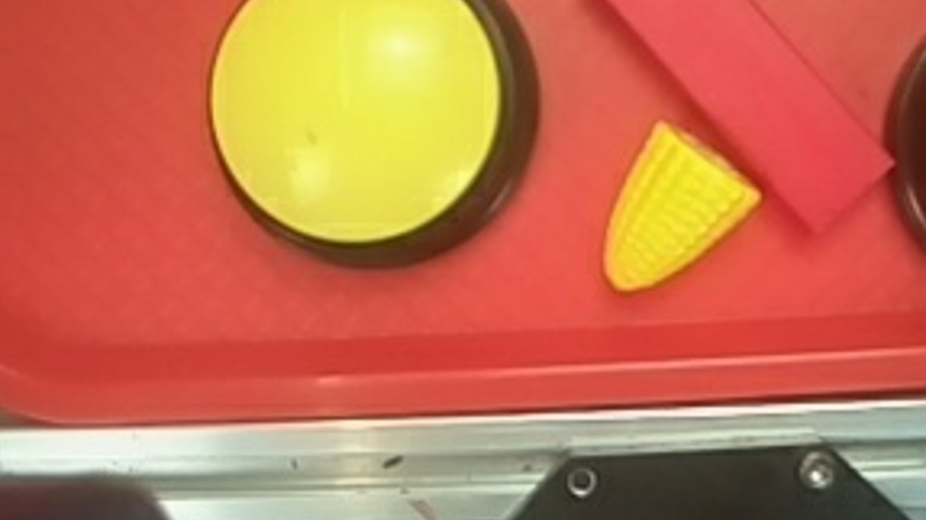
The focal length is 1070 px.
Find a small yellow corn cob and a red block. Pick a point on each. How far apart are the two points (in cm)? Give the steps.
Small yellow corn cob: pixel (679, 208), depth ≈ 26.8 cm
Red block: pixel (737, 62), depth ≈ 28.0 cm
Gap across the image ≈ 4.1 cm
Depth gap = 28.0 - 26.8 = 1.2 cm
Total distance = √(gap across the image² + depth gap²) = √(4.1² + 1.2²) = 4.3 cm
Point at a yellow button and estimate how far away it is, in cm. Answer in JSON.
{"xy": [366, 95], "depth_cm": 25.5}
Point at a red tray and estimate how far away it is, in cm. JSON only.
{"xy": [85, 247], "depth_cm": 28.4}
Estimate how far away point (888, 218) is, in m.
0.290
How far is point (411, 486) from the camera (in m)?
0.277
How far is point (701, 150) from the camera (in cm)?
27.7
